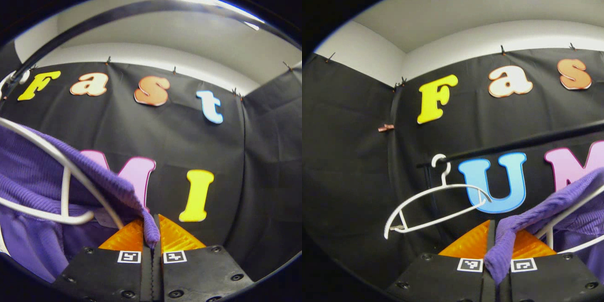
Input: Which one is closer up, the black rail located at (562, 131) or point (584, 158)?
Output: black rail located at (562, 131)
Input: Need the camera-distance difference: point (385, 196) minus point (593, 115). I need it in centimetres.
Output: 45.5
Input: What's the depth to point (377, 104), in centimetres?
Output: 94.9
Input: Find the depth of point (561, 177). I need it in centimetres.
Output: 48.9
